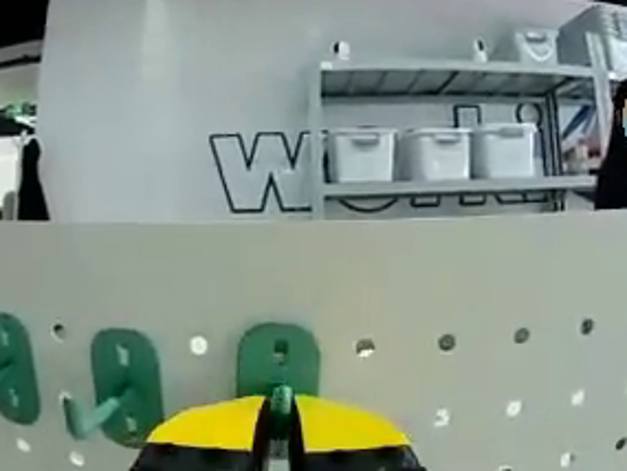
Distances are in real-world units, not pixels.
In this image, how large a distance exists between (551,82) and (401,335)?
2.630 meters

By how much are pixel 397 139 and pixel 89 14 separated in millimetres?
2014

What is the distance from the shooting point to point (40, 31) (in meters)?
2.873

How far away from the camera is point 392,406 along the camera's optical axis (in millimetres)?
141

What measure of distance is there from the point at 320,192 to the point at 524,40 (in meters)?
1.378

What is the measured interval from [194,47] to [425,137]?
1489 mm

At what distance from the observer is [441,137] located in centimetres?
209.6

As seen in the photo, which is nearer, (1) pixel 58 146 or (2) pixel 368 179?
(2) pixel 368 179

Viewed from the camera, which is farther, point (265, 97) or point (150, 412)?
point (265, 97)

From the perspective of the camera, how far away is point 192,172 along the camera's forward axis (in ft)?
8.487

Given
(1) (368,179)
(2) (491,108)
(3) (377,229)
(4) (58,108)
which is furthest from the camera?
(2) (491,108)

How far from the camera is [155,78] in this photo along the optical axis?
2.491 meters

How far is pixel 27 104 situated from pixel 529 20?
3.837m

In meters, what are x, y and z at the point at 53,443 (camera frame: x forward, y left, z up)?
(0.145, 0.095, -0.083)

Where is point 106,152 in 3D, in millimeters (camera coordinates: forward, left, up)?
(2427, 1169, 451)

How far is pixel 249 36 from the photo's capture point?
2.557 meters

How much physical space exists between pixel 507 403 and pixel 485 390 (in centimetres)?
1.1

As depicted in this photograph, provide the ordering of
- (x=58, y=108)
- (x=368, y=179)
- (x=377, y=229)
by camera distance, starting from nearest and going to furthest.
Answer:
1. (x=377, y=229)
2. (x=368, y=179)
3. (x=58, y=108)

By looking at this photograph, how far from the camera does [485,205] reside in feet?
8.549

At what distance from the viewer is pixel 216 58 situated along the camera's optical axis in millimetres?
2565

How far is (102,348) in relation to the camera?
0.142 m

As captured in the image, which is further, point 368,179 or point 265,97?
point 265,97

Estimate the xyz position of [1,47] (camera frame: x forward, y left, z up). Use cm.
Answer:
(300.6, 259.5, 151.3)
